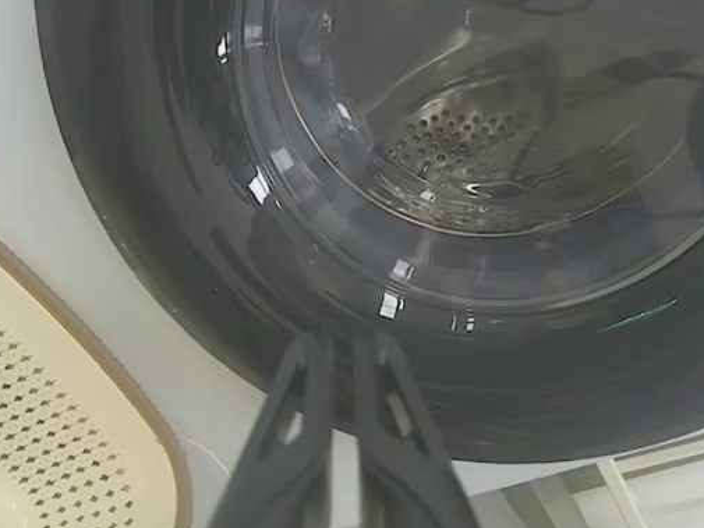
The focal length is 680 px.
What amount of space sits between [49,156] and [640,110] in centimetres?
39.4

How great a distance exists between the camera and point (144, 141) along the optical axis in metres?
0.427

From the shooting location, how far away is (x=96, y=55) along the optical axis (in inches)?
16.34

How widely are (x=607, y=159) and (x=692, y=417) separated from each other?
167 mm

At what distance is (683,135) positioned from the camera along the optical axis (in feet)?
1.307

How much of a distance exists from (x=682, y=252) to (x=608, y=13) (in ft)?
0.495

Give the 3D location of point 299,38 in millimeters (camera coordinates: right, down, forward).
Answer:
(-33, -143, 432)

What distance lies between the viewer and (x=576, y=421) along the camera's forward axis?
427 millimetres

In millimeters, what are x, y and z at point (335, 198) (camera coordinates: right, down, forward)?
(-11, -45, 471)

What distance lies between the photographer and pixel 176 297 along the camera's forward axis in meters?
0.451

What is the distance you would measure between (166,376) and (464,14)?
34.9 centimetres

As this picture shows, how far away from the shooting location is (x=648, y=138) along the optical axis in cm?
40.9

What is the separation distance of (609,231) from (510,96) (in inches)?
4.24

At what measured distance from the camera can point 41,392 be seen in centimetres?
51.8

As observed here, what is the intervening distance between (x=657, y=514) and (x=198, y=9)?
133.0 centimetres

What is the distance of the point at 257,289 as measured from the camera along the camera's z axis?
17.58 inches

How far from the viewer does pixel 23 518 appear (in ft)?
1.772

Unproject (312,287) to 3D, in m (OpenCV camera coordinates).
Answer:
(-0.026, 0.016, 0.468)
